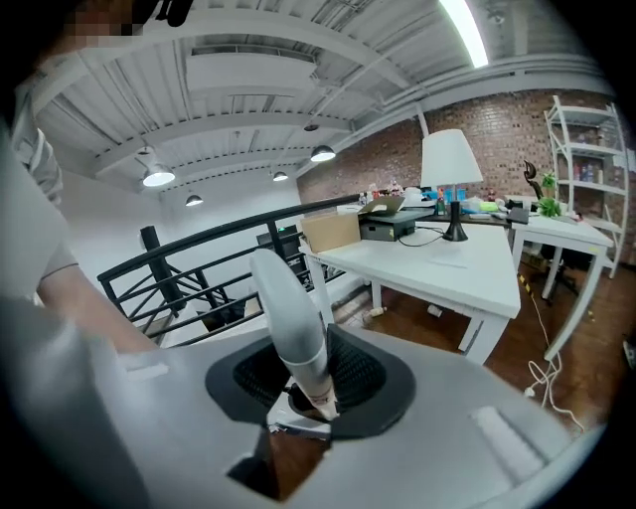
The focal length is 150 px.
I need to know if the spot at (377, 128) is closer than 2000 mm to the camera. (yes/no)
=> No
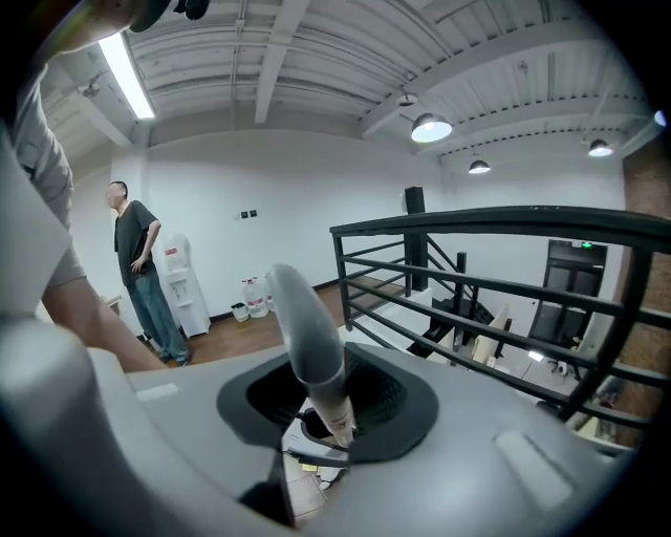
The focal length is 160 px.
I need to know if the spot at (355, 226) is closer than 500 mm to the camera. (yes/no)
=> No
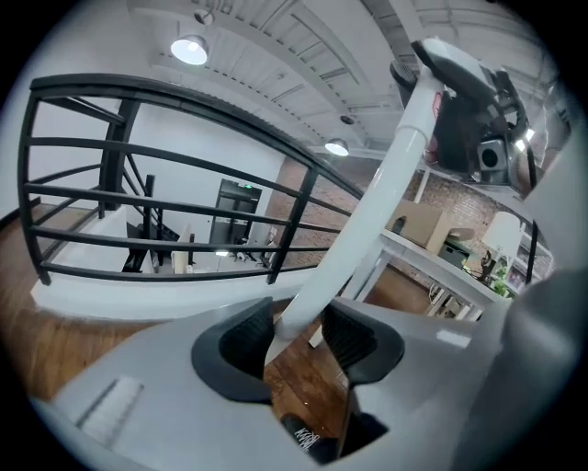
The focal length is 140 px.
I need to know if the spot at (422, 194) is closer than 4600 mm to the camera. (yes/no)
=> Yes
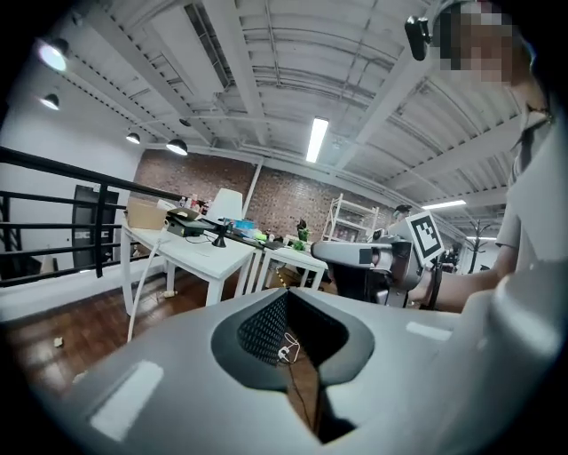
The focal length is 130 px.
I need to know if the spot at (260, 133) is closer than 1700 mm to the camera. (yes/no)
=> No
